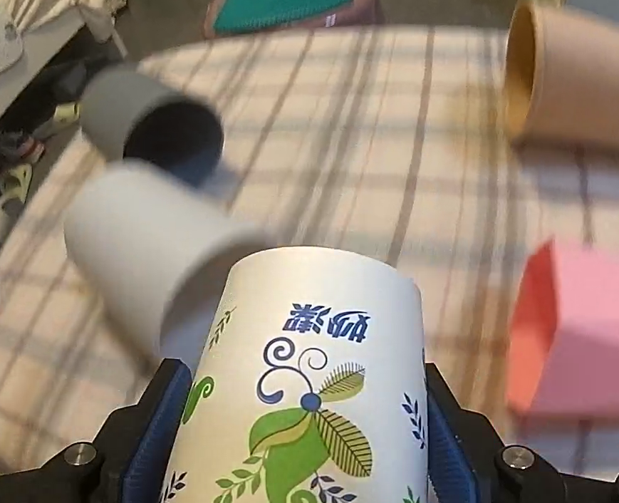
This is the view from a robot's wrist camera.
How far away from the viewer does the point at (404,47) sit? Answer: Approximately 12.9 inches.
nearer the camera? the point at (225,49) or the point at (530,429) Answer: Going with the point at (530,429).
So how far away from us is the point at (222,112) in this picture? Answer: 12.6 inches or so.
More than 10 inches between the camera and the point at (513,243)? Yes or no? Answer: no
